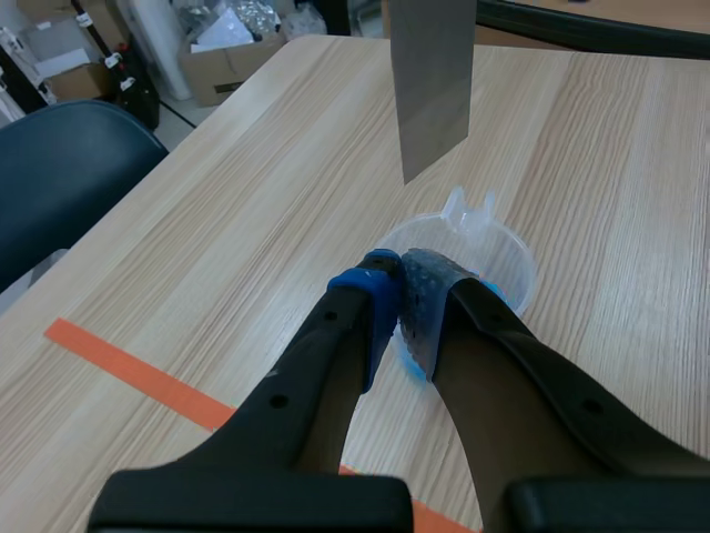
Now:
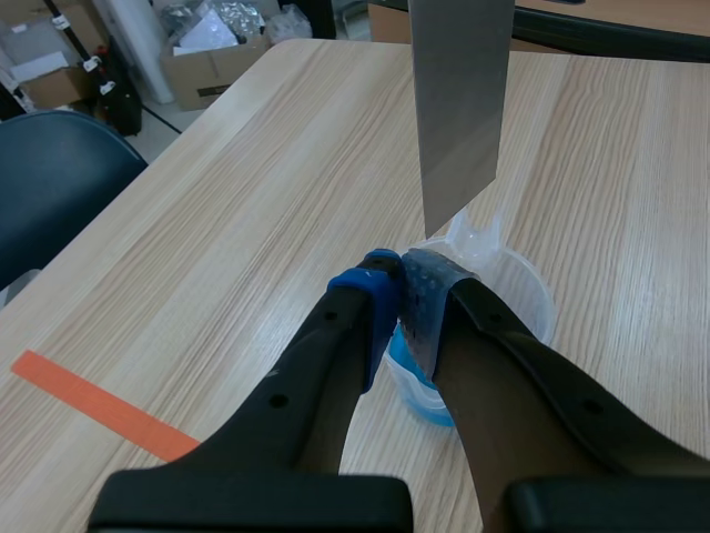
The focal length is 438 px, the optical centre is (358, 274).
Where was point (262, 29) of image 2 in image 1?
[278, 27]
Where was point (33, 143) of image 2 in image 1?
[65, 131]
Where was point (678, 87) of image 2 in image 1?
[675, 82]
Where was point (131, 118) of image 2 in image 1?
[150, 113]
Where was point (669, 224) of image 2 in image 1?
[657, 210]
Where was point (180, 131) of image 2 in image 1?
[196, 125]
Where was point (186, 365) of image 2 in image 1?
[203, 333]
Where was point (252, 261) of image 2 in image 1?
[265, 240]
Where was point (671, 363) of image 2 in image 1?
[651, 335]
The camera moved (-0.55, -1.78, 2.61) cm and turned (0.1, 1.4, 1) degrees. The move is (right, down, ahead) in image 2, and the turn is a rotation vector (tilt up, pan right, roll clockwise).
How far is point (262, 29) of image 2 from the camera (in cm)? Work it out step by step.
Same point in image 1: (278, 27)
Lens distortion: small
Without the rotation = (278, 27) rotated by (-0.1, -1.4, -1) degrees = (263, 28)
Parallax in x = 263 − 262 = 1 px, too small to triangulate
Depth by eye ≈ 173.8 cm
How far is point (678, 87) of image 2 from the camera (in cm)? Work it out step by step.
Same point in image 1: (675, 82)
Lens distortion: small
Without the rotation = (675, 82) rotated by (-0.1, -1.4, -1) degrees = (655, 81)
Parallax in x = 655 − 678 = -23 px
Pixels from centre = 655 − 358 = 297 px
Depth = (focal length × move right − pixels from centre × move ahead) / parallax = (438 × (-0.55) − 297 × 2.61) / (-23) = (-240.9 − 775.17) / (-23) = -1016.07 / (-23) = 44.2 cm
